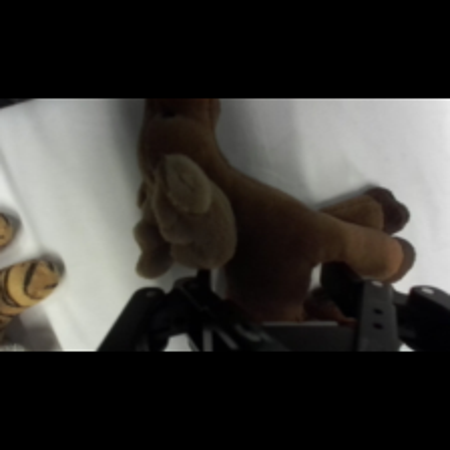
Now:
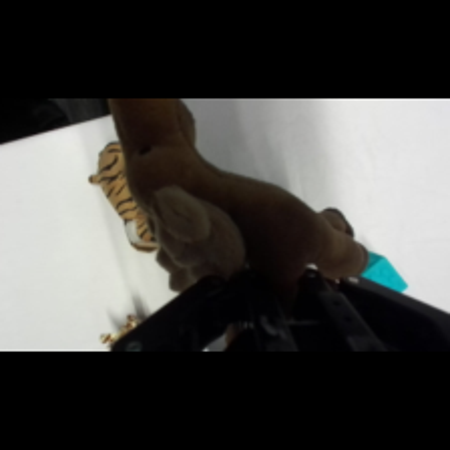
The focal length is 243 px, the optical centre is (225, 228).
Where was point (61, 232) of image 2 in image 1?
out of view
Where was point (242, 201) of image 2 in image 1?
moved
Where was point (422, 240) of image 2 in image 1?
out of view
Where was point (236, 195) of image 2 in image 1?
moved
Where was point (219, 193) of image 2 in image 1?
moved
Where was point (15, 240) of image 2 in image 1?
out of view
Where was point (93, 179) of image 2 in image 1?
out of view
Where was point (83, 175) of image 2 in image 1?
out of view
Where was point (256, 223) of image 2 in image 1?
moved
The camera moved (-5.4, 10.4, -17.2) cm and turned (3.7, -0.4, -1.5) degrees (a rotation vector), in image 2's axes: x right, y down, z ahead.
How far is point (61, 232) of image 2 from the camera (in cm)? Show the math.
Same point in image 1: out of view, so can't triangulate
Depth ≈ 33.8 cm
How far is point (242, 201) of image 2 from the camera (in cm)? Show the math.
Same point in image 1: it moved, so can't triangulate
Depth ≈ 12.1 cm
